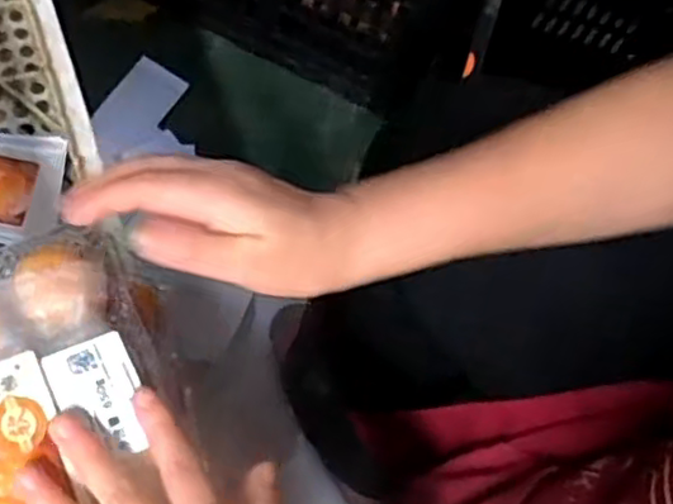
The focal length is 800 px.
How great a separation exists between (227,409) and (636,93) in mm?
512

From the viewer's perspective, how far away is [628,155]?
39.4cm

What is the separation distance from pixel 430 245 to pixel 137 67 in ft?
2.12

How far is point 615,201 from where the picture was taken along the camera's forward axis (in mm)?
407

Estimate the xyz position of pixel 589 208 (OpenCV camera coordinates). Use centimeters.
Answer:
(11.6, -1.9, 40.9)

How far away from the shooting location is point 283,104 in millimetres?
968

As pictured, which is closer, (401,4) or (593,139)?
(593,139)

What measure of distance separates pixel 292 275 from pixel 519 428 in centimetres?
22.0

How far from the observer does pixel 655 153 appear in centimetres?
39.3

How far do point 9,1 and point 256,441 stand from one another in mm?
466

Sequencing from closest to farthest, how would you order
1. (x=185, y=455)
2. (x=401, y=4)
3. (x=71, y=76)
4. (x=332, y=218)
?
(x=185, y=455), (x=332, y=218), (x=71, y=76), (x=401, y=4)

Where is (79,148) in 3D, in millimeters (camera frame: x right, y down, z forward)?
(-187, -76, 564)

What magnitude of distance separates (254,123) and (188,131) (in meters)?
0.08

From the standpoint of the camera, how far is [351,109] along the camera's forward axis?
959 millimetres

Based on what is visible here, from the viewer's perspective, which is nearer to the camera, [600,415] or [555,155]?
[555,155]

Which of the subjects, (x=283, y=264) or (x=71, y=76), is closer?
(x=283, y=264)

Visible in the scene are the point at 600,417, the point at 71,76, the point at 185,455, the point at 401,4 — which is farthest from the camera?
the point at 401,4

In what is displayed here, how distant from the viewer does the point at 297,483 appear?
0.79 meters

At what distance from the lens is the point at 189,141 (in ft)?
3.04

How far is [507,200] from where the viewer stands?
403 millimetres

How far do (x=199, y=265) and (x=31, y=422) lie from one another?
4.30 inches

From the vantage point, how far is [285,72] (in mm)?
974

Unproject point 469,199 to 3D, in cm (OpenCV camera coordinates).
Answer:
(6.0, -2.4, 40.0)
